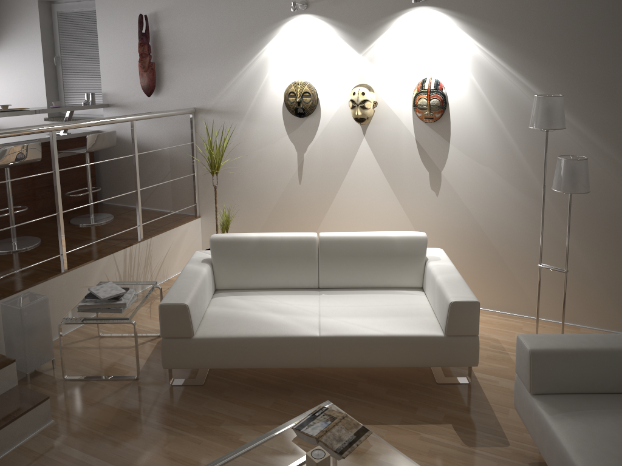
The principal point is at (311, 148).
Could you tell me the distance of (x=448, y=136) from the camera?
4.00 m

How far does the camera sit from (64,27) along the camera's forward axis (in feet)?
19.0

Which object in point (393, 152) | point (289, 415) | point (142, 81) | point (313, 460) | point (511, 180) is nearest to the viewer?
point (313, 460)

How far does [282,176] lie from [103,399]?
2.23 metres

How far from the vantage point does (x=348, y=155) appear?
172 inches

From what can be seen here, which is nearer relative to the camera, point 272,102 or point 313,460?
point 313,460

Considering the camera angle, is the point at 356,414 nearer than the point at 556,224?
Yes

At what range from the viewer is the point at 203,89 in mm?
4911

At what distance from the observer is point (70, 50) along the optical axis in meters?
5.78

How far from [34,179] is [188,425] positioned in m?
3.10

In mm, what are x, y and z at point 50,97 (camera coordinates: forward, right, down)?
(5892, -2890, -561)

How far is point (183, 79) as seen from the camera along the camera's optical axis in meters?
5.00

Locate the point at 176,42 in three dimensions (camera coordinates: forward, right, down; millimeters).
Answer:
(4972, -1258, -990)

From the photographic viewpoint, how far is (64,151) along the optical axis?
4.82 metres

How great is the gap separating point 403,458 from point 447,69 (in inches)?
103

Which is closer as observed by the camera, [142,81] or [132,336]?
[132,336]

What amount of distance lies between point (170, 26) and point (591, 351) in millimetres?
4190

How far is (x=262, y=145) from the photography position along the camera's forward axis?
15.5ft

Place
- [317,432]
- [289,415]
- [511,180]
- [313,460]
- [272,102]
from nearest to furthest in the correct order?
[313,460] < [317,432] < [289,415] < [511,180] < [272,102]

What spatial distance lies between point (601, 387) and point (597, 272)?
4.89 feet

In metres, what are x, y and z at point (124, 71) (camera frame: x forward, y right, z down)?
(5.30, -1.86, -0.77)

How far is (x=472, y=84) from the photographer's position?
12.7 feet

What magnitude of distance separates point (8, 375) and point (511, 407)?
2.73 m
